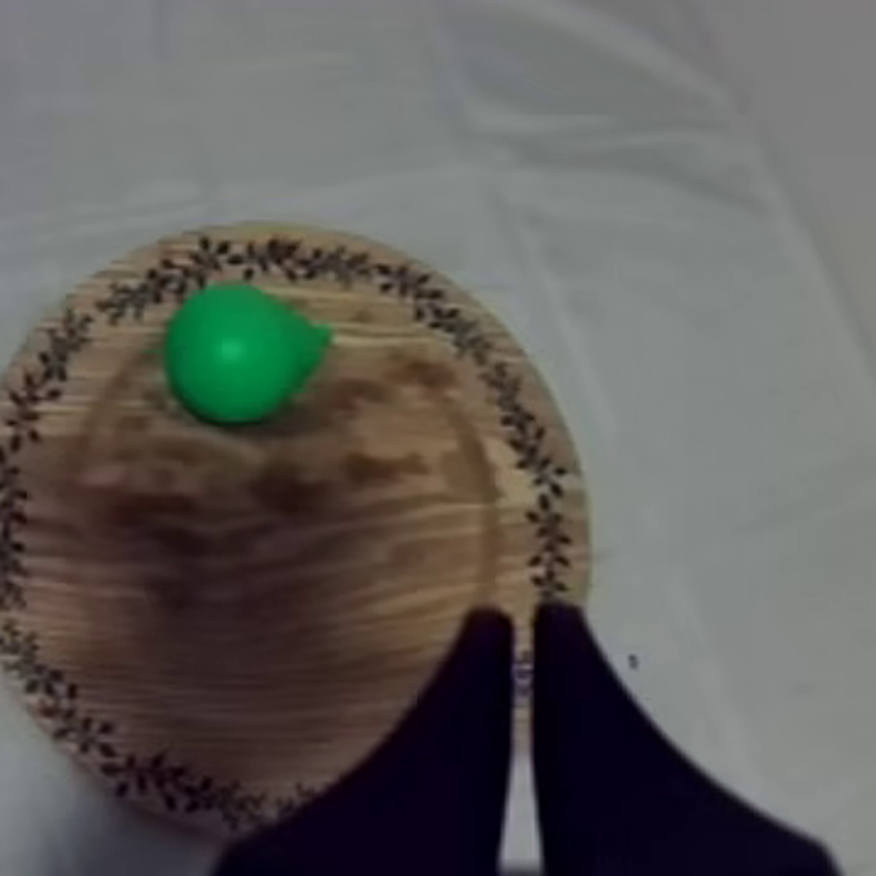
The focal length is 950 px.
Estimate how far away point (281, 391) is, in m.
0.422
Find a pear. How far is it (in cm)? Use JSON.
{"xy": [240, 352], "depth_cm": 40.3}
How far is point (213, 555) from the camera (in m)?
0.422
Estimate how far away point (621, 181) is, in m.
0.584
